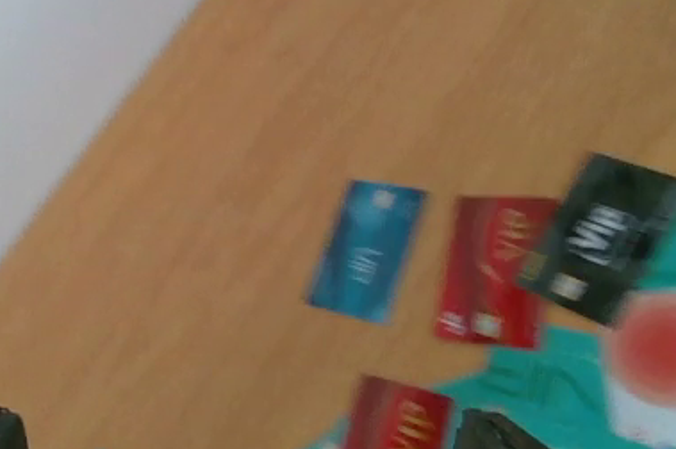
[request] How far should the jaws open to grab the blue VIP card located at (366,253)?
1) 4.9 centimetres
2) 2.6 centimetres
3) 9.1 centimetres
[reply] 1) 4.9 centimetres
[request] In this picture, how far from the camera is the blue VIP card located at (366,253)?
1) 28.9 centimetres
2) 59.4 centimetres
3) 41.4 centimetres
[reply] 3) 41.4 centimetres
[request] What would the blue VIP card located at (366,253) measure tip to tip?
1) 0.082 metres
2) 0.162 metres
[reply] 1) 0.082 metres
